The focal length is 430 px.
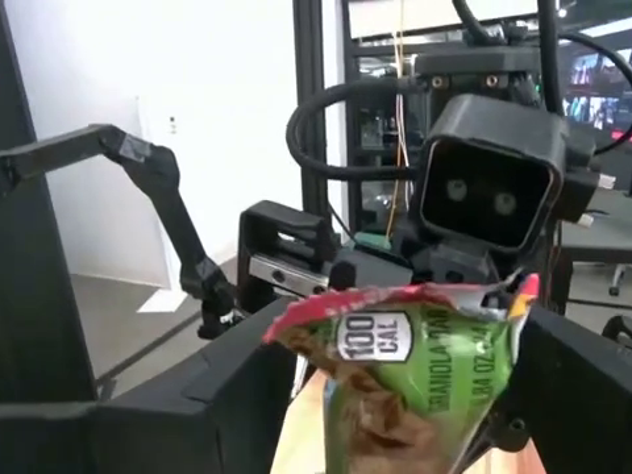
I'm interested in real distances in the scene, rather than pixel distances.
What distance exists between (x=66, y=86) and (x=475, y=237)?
10.810 feet

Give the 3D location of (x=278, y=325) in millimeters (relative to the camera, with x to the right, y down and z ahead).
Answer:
(-7, 17, 80)

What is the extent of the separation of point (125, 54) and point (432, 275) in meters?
2.931

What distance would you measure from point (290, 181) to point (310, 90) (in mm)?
3138

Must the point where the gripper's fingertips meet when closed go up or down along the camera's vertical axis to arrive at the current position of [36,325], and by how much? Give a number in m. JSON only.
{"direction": "down", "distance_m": 0.303}

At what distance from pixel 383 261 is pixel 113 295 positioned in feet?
12.069

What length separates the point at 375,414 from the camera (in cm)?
7.7

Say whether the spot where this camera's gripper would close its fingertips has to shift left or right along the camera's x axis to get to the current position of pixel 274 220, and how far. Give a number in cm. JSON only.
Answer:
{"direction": "left", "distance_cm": 3.8}

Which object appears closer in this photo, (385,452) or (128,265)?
(385,452)

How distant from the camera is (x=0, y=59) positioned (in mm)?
1411

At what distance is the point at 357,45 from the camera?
392.3 centimetres

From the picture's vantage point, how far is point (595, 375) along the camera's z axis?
6.3 cm

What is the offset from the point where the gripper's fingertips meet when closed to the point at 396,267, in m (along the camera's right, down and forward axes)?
(0.010, -0.008, 0.050)

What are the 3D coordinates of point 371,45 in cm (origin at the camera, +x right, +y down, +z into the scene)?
(52.1, -176.4, 390.7)

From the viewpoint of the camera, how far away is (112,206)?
3239mm

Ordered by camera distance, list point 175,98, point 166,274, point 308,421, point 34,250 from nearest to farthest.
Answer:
point 308,421 → point 34,250 → point 175,98 → point 166,274

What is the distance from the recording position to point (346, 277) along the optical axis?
0.159 meters

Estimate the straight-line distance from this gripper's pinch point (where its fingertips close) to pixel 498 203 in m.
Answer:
0.066

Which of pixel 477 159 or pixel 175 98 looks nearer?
pixel 477 159

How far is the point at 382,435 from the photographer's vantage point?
7.9 centimetres

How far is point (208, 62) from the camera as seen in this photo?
9.796ft

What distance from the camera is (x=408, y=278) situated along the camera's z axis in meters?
0.152

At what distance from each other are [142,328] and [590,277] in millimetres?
3342

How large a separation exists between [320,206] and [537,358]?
64.4 centimetres

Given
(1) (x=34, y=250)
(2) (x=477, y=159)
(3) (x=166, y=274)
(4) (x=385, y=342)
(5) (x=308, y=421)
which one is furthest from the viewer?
(3) (x=166, y=274)

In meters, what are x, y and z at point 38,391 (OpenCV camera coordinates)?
(-1.032, 0.580, 1.684)
